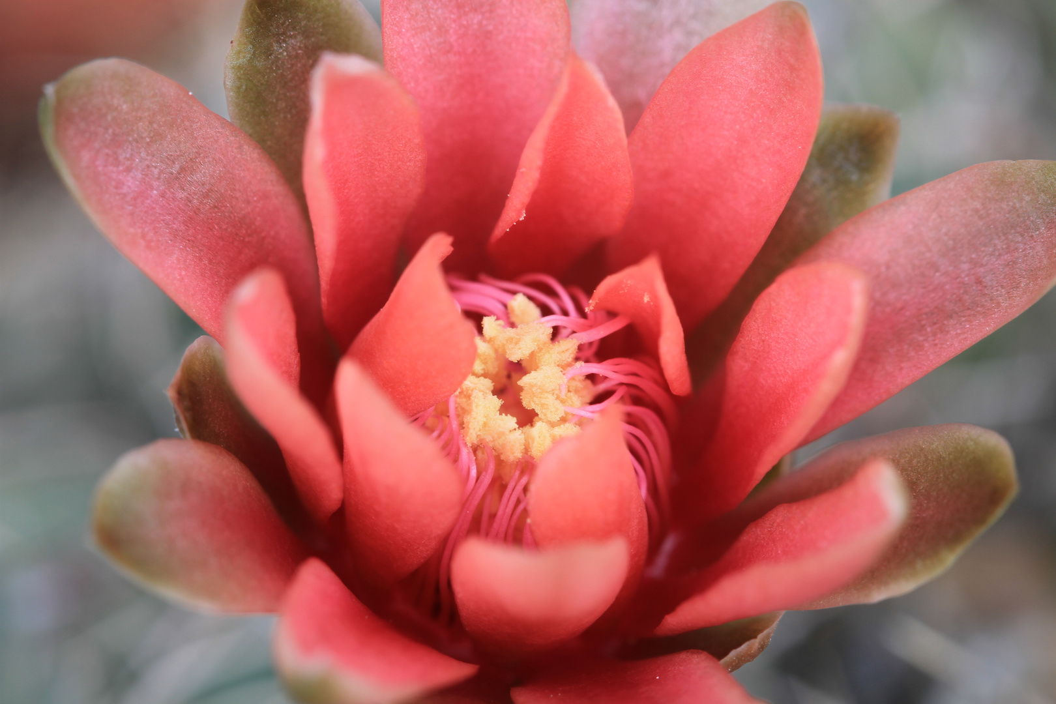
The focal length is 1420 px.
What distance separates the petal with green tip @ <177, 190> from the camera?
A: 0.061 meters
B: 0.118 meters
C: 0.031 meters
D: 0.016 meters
A

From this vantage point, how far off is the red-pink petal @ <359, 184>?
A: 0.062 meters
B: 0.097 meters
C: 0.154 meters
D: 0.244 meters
A

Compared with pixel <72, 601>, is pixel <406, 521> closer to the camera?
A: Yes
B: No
A

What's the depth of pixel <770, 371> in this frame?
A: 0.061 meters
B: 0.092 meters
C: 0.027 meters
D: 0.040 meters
A

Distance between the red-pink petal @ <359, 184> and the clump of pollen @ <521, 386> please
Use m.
0.013 meters

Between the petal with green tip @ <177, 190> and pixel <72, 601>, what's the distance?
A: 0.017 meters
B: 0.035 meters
B

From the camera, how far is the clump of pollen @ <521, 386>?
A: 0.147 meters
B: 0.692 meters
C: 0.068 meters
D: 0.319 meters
C

